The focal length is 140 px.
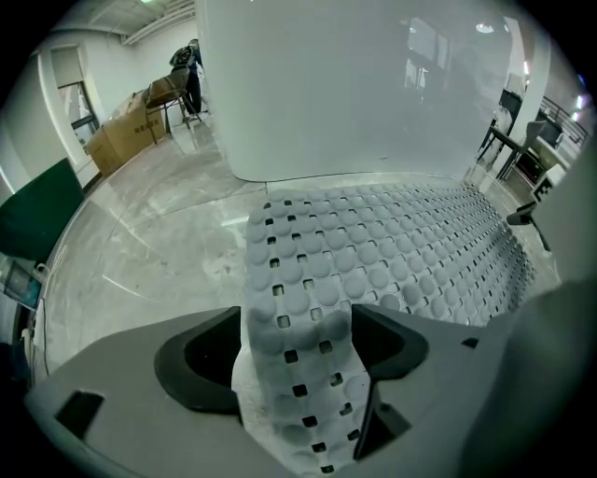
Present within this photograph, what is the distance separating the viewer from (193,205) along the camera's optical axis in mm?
204

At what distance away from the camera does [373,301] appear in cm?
11.7

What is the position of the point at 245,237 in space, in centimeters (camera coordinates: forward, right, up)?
(16.3, -6.4, 0.1)

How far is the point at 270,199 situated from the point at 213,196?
0.356 feet

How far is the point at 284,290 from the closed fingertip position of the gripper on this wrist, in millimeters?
26

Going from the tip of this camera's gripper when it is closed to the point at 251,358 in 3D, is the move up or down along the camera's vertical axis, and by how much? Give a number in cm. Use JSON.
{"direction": "down", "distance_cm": 4.5}

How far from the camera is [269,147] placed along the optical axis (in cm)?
18.8

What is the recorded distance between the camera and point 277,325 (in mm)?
107

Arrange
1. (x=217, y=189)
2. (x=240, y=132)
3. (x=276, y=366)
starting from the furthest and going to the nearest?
(x=217, y=189) > (x=240, y=132) > (x=276, y=366)

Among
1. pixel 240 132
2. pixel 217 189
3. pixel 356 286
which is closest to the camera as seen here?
pixel 356 286

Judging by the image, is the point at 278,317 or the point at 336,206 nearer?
the point at 278,317

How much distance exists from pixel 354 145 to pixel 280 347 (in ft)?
0.952

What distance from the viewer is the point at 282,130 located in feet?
0.563

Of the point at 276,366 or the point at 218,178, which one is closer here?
the point at 276,366

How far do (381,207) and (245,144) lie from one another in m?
0.227

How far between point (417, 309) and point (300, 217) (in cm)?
16.8

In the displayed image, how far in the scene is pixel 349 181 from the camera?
0.232 metres

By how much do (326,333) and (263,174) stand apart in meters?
0.238

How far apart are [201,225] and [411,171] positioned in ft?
1.457

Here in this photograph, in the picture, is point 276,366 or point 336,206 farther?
point 336,206

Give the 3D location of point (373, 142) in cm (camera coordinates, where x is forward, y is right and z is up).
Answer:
(20.3, 13.1, 16.9)

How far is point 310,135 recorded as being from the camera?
0.605 ft

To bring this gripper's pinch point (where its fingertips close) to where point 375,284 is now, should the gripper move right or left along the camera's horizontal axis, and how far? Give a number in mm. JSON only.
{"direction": "right", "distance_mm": 68}

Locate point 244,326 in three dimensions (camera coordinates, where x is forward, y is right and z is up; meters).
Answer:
(0.106, -0.047, -0.077)

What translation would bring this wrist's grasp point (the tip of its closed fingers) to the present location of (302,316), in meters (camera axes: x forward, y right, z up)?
(0.002, -0.005, -0.013)

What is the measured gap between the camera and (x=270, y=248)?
0.498 feet

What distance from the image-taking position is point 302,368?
8.6 cm
